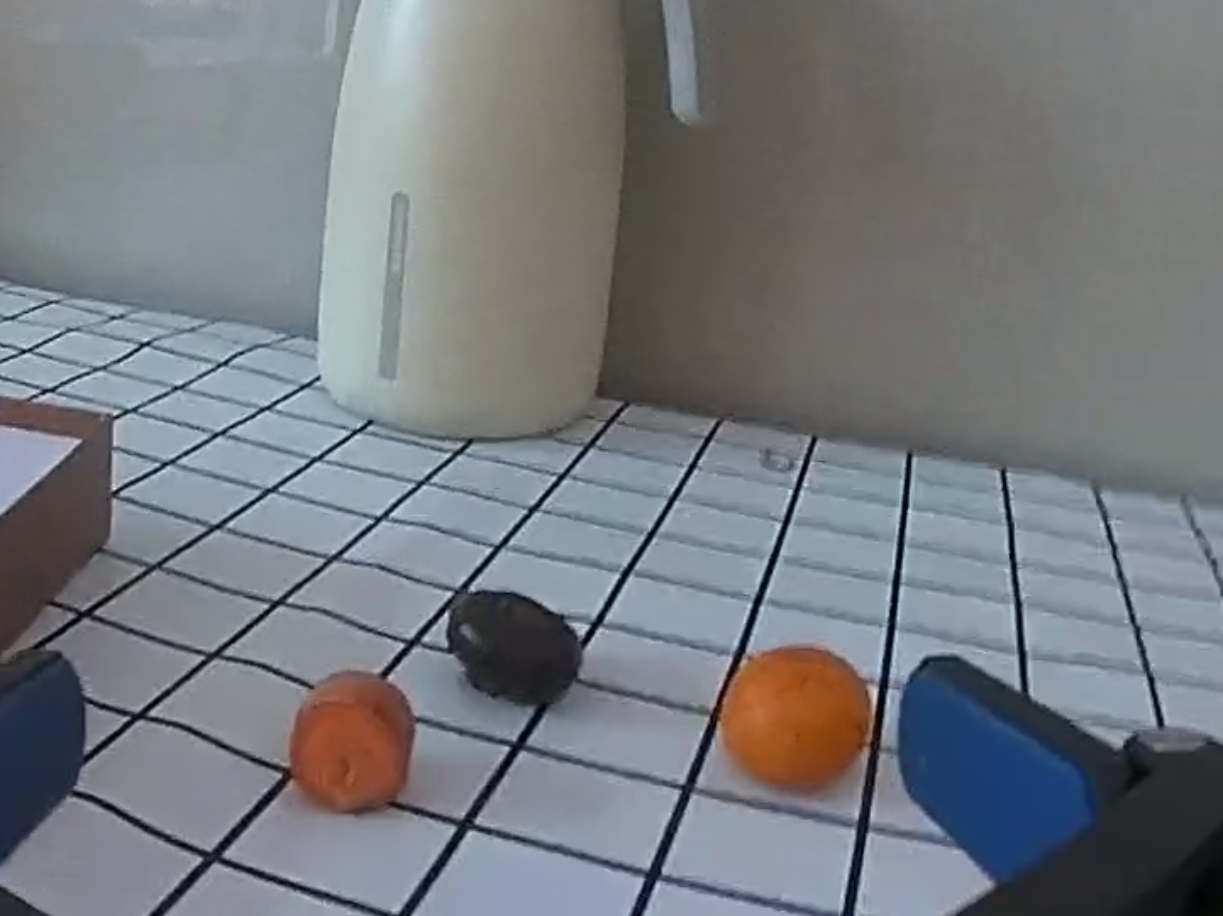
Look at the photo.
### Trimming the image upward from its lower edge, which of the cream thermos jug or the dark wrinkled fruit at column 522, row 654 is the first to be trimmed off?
the dark wrinkled fruit

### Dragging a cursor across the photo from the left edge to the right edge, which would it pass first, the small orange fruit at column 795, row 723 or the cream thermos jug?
the cream thermos jug

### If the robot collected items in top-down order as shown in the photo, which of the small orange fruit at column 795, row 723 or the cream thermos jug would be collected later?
the small orange fruit

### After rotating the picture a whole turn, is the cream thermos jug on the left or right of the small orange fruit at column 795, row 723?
left

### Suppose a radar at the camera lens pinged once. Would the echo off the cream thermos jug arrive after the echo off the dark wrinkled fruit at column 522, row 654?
yes

